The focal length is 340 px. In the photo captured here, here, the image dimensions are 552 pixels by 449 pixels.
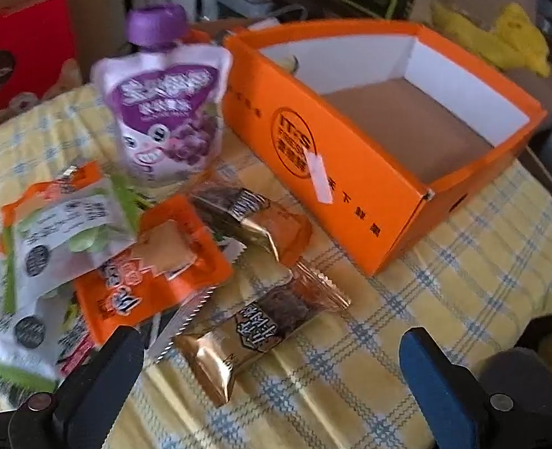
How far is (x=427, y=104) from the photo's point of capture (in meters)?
0.336

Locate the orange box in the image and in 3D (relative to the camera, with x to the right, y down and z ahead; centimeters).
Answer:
(330,156), at (2.9, -3.6, 17.7)

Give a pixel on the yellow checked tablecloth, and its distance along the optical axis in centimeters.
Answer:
(330, 434), 13.9 centimeters

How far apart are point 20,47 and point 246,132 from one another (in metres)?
0.451

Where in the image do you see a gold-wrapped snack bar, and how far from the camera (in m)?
[261, 328], 0.149 m

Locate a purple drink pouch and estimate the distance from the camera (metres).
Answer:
(166, 111), 0.190 metres

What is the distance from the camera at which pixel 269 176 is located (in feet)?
0.779

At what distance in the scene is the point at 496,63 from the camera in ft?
2.857

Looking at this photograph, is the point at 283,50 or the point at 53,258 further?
the point at 283,50

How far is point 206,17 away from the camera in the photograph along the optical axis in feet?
2.546

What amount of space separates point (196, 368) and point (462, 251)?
190 millimetres

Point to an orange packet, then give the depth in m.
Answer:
[152, 267], 0.160 m

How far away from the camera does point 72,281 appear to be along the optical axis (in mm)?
151

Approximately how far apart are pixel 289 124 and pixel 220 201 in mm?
60

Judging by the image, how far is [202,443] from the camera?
5.15 inches

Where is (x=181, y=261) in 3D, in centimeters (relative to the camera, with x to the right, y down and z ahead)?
(-4.7, 1.8, 16.5)

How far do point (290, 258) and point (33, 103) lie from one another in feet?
1.829

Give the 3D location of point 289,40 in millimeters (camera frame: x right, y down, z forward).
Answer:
(11, -150, 251)

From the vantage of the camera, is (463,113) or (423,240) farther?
(463,113)

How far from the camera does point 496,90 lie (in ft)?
0.907

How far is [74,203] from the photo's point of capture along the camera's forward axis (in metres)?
0.159

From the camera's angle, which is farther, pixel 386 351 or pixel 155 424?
pixel 386 351
